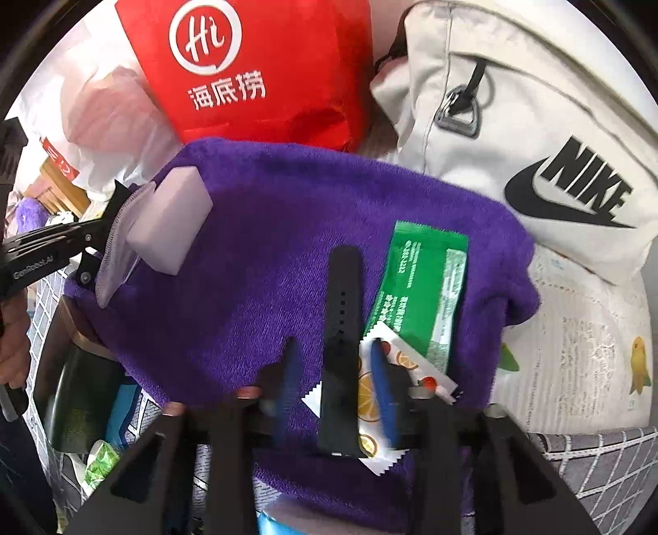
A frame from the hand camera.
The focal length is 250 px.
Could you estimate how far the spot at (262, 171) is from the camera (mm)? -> 217 mm
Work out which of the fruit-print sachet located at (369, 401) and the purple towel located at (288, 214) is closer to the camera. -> The fruit-print sachet
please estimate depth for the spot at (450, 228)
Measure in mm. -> 169 mm
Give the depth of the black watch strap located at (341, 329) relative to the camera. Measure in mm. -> 149 mm
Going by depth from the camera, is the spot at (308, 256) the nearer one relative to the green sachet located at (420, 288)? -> No
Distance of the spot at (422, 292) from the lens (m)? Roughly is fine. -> 0.15 m
